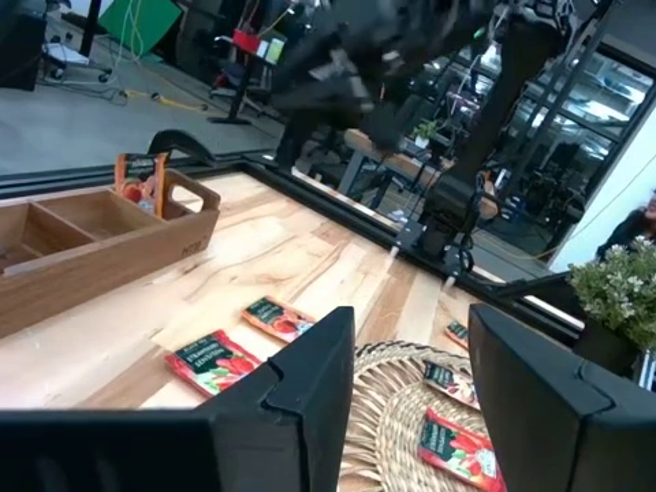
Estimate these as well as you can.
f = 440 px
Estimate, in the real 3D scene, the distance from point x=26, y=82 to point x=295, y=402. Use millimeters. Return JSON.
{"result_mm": 3866}
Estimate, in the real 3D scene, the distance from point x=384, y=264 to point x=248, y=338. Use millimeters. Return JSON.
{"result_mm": 343}
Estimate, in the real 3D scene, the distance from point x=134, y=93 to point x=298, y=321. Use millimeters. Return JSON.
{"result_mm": 4234}
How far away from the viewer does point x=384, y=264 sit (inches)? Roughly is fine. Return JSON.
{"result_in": 27}
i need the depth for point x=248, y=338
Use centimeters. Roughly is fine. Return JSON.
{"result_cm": 40}
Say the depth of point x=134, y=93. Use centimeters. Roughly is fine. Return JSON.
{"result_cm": 408}
